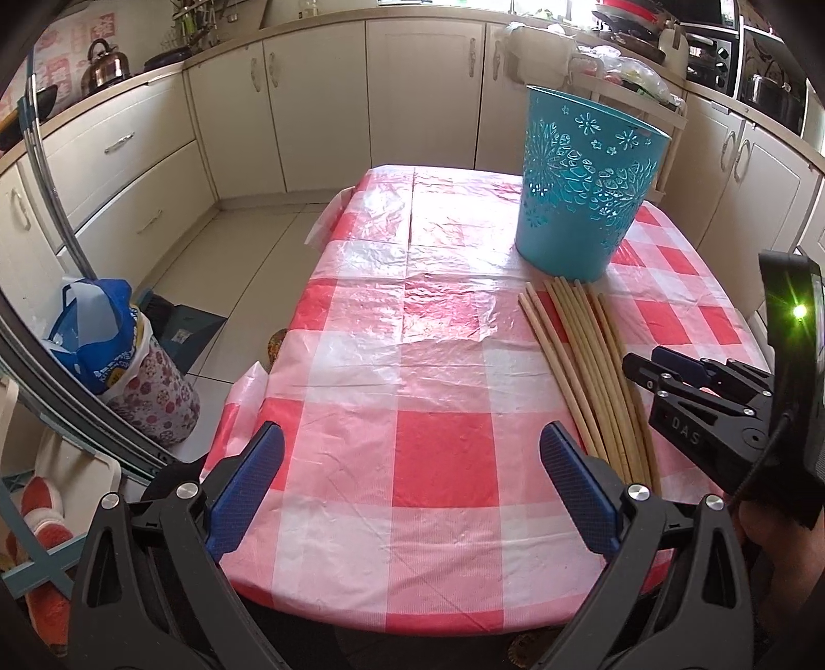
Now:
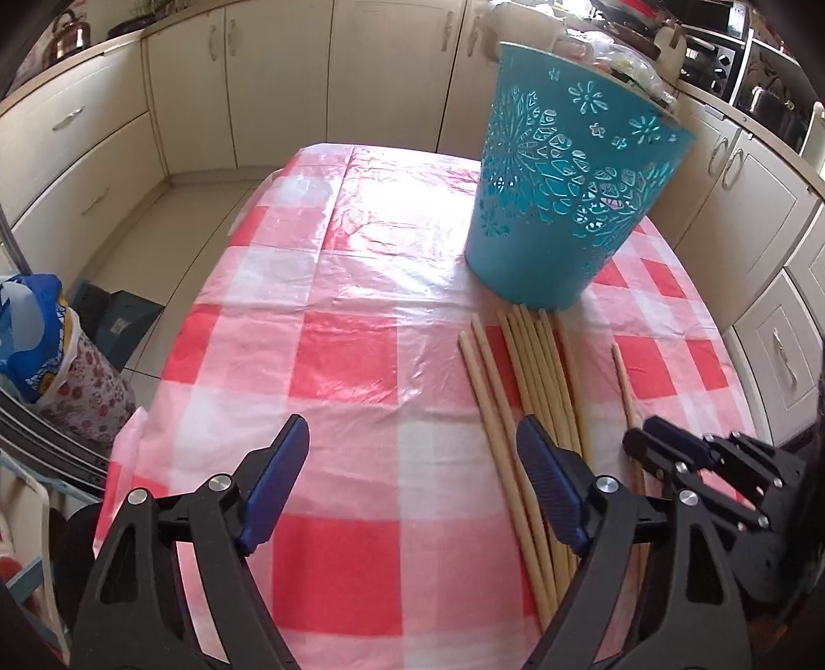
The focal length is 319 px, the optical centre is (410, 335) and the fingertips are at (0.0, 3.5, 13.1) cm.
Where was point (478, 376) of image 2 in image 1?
[536, 322]
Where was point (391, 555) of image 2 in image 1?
[486, 437]
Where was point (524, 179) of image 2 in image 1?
[553, 183]
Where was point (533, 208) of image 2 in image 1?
[562, 202]
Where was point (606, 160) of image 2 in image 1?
[604, 164]
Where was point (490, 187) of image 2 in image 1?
[531, 191]
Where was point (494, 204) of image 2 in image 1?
[535, 203]
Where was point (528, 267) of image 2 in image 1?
[563, 247]
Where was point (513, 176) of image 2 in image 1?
[546, 183]
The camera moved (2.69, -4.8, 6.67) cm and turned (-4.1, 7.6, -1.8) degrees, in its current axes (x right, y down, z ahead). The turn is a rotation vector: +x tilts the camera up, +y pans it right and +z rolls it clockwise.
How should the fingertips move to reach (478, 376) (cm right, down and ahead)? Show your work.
In image 1: (536, 322)
Lens distortion: small
Corrected for the turn = (536, 322) rotated by (4.1, -7.6, 1.8) degrees = (490, 303)
Parallax in y = 303 - 376 = -73 px
Pixels from centre = 303 - 335 = -32 px
Depth = (focal length * move down - pixels from centre * move ahead) / parallax = (319 * (-4.8) - (-32) * 6.67) / (-73) = (-1531.2 - (-213.44)) / (-73) = -1317.76 / (-73) = 18.1 cm
Right of the camera: about 4.0 cm
Down from the camera: about 2.4 cm
From the fingertips = (right, down, depth) - fingertips = (4.0, 2.4, 18.1) - (0.0, 3.5, 13.1) = (4.0, -1.1, 5.0) cm
If I closed now, would that point be between the fingertips? no
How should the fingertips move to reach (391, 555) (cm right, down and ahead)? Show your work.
In image 1: (486, 437)
Lens distortion: too large to triangulate
Estimated depth: about 11.3 cm
Right of the camera: about -0.8 cm
Down from the camera: about 9.5 cm
From the fingertips = (right, down, depth) - fingertips = (-0.8, 9.5, 11.3) - (0.0, 3.5, 13.1) = (-0.8, 6.0, -1.8) cm
If I closed now, would that point be between the fingertips? no
